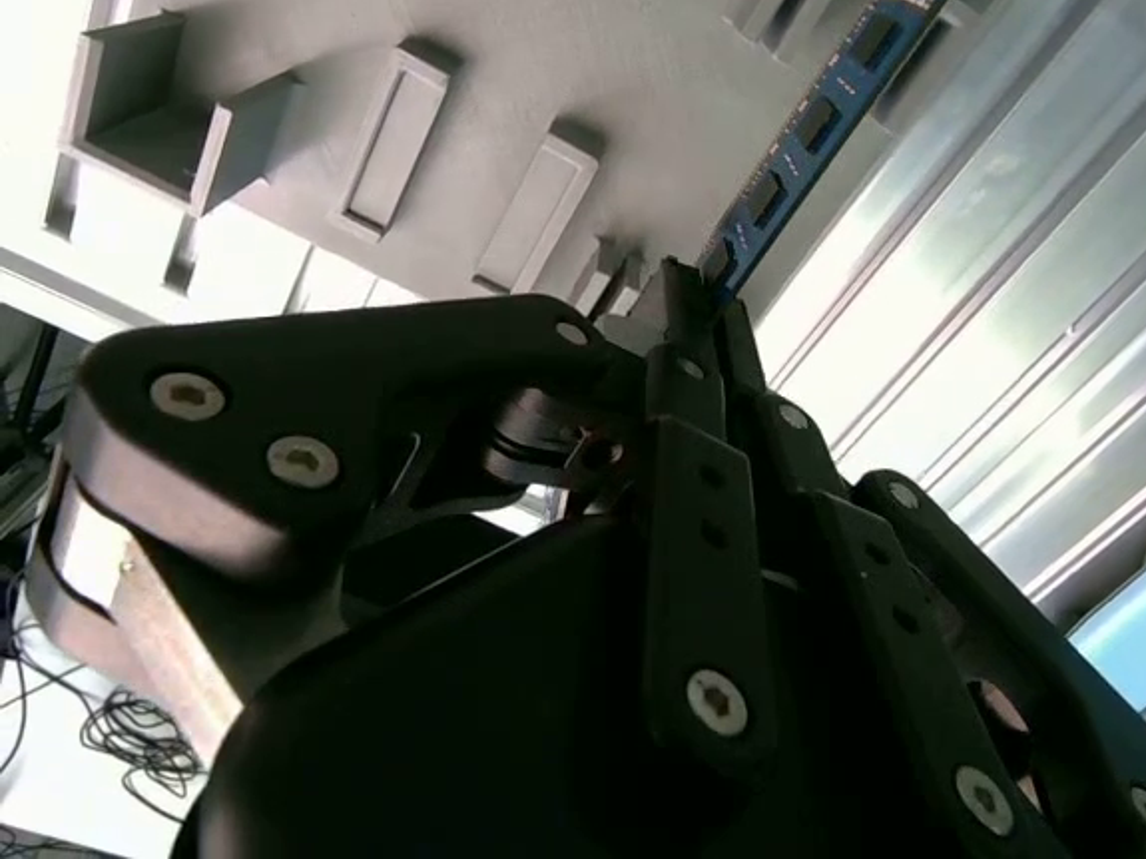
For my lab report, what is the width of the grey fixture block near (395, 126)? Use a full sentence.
The real-world width of the grey fixture block near (395, 126) is close to 1.7 centimetres.
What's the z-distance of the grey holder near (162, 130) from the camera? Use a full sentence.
The distance between the lens and the grey holder near (162, 130) is 22.3 centimetres.
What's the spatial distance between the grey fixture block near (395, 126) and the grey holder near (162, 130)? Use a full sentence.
From the grey fixture block near (395, 126) to the grey holder near (162, 130) it is 6.6 centimetres.
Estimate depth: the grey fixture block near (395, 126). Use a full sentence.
The z-distance from the camera to the grey fixture block near (395, 126) is 22.6 centimetres.
